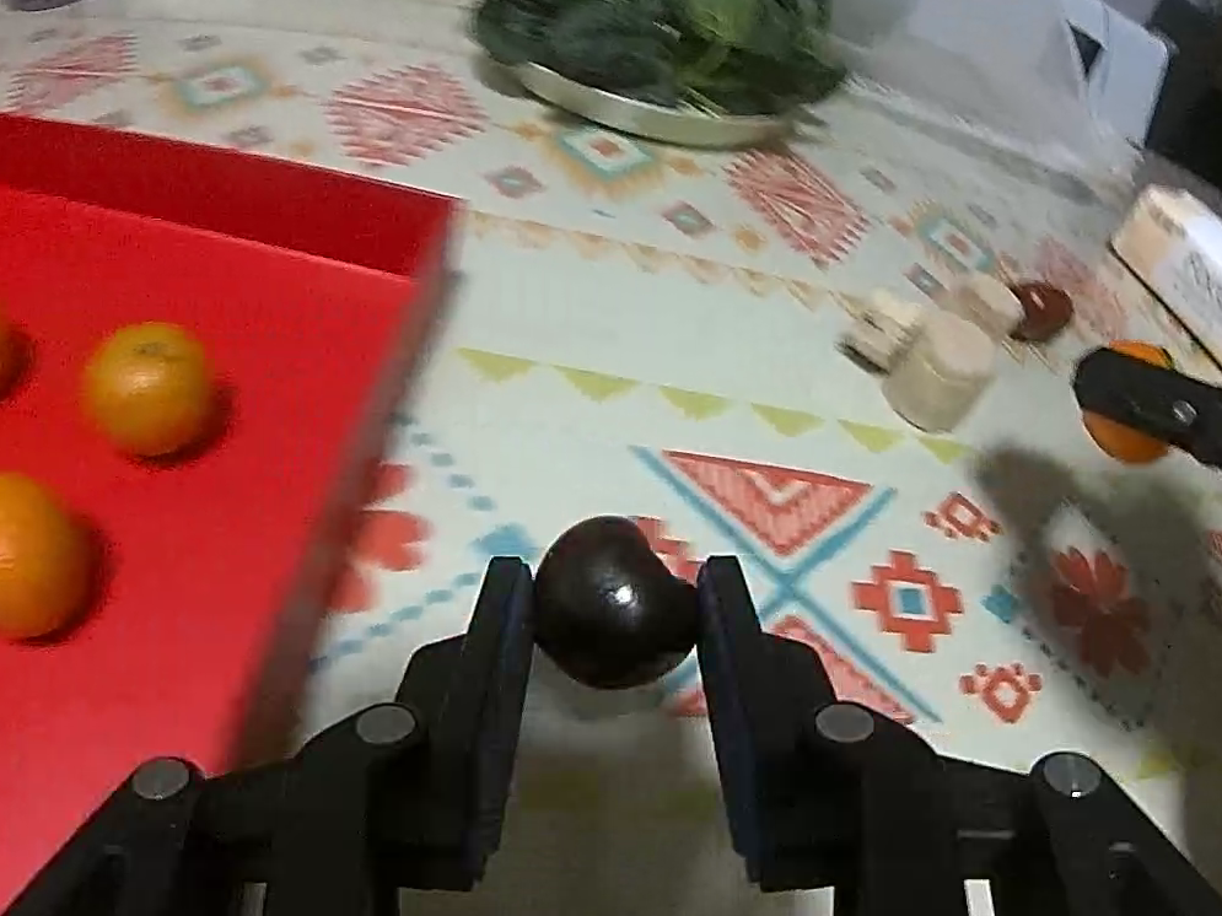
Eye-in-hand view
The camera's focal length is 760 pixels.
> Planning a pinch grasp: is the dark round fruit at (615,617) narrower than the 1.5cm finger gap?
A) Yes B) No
B)
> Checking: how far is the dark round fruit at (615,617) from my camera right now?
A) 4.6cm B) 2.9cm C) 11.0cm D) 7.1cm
C)
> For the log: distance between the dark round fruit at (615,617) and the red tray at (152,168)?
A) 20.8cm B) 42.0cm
A)
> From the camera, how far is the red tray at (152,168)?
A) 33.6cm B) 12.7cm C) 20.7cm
C)
